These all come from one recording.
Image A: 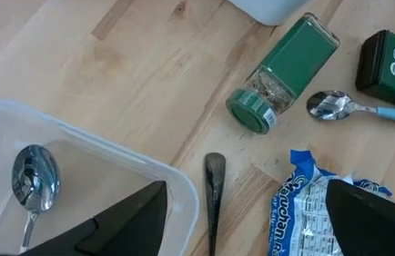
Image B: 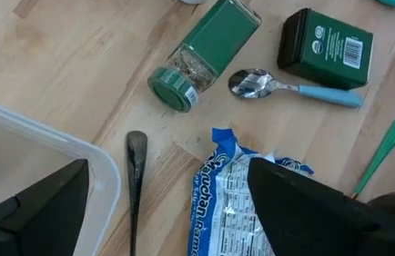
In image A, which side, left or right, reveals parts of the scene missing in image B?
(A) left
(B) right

A

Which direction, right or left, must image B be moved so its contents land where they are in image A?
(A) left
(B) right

B

